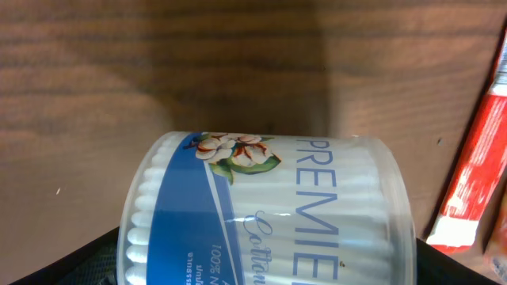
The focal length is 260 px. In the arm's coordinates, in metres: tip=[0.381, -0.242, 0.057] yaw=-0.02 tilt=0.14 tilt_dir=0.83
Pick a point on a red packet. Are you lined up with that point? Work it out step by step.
Red packet: pixel (481, 163)
Going straight down, the gripper lands at: (244, 161)
Error right in the picture ~ 0.143 m
Error up in the picture ~ 0.000 m
Picture right, in the arm's axes = (cos(yaw), sin(yaw)) = (cos(-0.02), sin(-0.02)) = (1.000, -0.020)
Picture up, in the arm's axes = (-sin(yaw), cos(yaw)) = (0.020, 1.000)
Move = error right * picture right + error up * picture up = 0.143 * (1.000, -0.020) + 0.000 * (0.020, 1.000) = (0.143, -0.003) m
New position = tip + move = (0.381, -0.242) + (0.143, -0.003) = (0.524, -0.245) m
Length of the move = sqrt(0.143**2 + (-0.003)**2) = 0.143 m
Lined up (within 0.02 m)? 0.143 >= 0.02, so no
